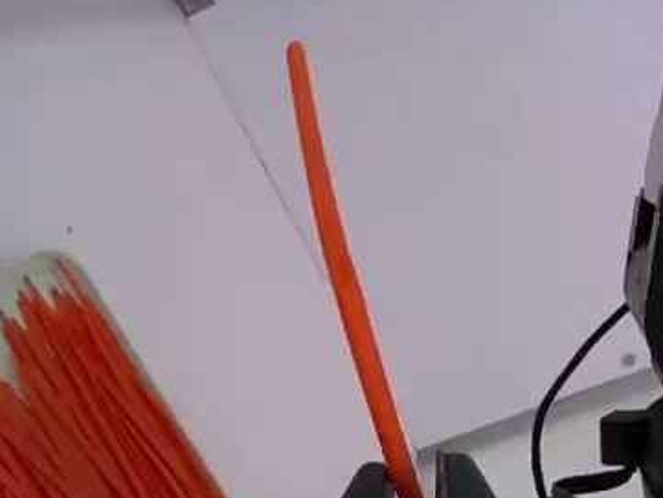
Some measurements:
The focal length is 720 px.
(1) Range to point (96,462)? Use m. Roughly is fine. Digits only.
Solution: 0.43
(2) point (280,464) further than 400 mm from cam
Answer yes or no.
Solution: Yes.
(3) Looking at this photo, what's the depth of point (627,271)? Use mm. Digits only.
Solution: 291
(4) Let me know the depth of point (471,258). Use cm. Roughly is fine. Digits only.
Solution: 85
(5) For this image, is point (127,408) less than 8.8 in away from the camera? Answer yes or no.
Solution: No.
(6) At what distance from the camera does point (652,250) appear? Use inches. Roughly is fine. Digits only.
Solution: 10
